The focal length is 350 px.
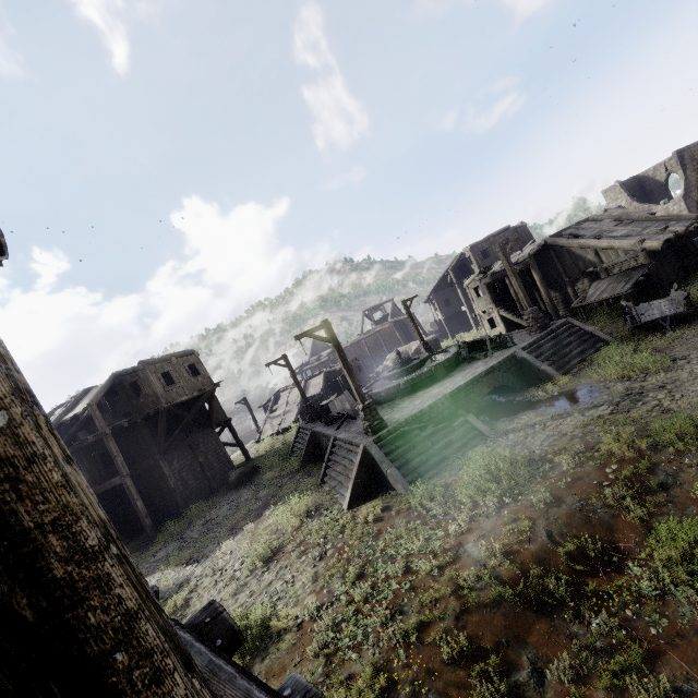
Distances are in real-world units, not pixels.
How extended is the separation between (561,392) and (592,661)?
32.1 feet

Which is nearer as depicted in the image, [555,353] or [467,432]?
[467,432]

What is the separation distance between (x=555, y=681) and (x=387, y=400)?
13.1m

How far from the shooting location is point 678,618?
5008 mm

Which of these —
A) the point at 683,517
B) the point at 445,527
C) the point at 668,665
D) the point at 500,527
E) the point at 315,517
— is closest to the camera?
the point at 668,665

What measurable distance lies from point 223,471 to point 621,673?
24797 millimetres

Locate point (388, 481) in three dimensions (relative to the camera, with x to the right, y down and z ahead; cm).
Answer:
(136, 453, 1193)

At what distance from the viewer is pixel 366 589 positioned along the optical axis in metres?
7.64

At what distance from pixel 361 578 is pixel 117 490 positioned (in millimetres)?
21723

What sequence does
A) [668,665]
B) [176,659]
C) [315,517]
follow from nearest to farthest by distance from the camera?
[176,659], [668,665], [315,517]

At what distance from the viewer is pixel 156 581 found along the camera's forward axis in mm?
13289

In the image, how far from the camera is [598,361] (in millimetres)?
14289

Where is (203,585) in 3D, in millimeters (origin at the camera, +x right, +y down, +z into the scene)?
(-4814, 7807, 11539)

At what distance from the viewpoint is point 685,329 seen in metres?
13.0

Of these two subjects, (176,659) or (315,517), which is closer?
(176,659)

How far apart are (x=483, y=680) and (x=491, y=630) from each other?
735mm

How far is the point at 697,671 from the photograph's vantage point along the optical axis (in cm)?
432

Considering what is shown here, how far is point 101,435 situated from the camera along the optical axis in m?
19.5

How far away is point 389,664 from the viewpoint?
19.1 ft

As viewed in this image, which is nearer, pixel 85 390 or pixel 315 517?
pixel 315 517

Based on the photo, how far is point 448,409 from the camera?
13.8 m

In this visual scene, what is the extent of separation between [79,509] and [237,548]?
13.7m

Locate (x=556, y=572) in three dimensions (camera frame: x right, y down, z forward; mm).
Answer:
(3737, 4012, 6277)
